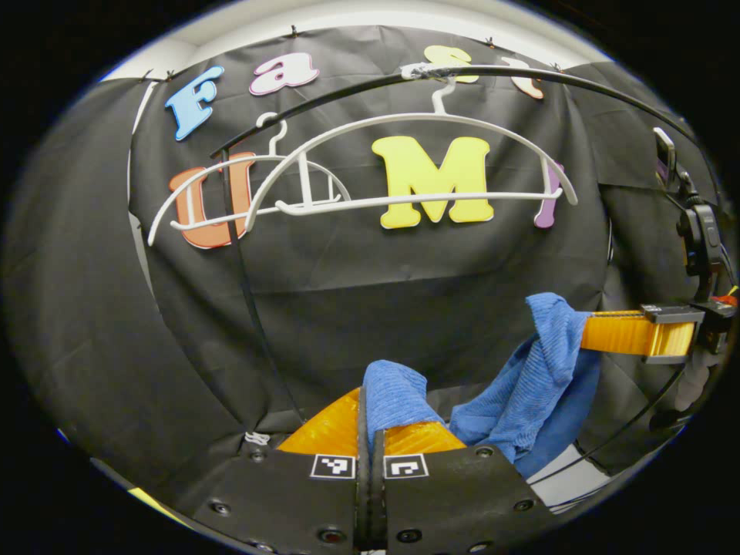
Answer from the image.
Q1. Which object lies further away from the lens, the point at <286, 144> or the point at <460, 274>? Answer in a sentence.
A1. That's the point at <460, 274>.

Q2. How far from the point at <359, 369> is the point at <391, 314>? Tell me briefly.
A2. Best guess: 0.274 metres.

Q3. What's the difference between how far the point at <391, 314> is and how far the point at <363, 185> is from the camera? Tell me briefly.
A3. Roughly 0.134 metres farther from the camera.

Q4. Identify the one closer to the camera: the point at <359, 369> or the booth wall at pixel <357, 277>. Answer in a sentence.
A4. The booth wall at pixel <357, 277> is nearer the lens.

